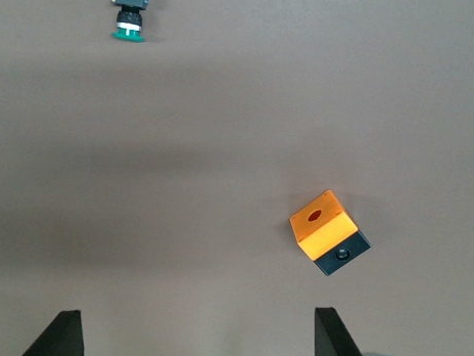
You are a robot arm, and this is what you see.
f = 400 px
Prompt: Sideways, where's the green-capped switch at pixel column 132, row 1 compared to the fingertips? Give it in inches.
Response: Roughly 3.6 inches to the left for the green-capped switch at pixel column 132, row 1.

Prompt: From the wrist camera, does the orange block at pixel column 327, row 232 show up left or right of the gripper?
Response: Right, that's it.

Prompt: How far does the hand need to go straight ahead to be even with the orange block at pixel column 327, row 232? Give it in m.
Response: Something like 0.330 meters.

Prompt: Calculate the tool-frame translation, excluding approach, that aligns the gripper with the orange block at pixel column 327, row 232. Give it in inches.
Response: To line the gripper up with the orange block at pixel column 327, row 232 in its own frame, it should move 5.6 inches to the right and 2.2 inches down.

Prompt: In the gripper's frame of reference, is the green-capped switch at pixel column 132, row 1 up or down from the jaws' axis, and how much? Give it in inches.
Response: The up/down offset of the green-capped switch at pixel column 132, row 1 from the tool axis, in the gripper frame, is 8.6 inches up.

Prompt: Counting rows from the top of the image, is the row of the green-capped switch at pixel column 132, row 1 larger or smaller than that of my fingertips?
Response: The row number is smaller for the green-capped switch at pixel column 132, row 1.

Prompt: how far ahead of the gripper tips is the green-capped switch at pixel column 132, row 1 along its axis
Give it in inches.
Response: 12.4 inches forward.

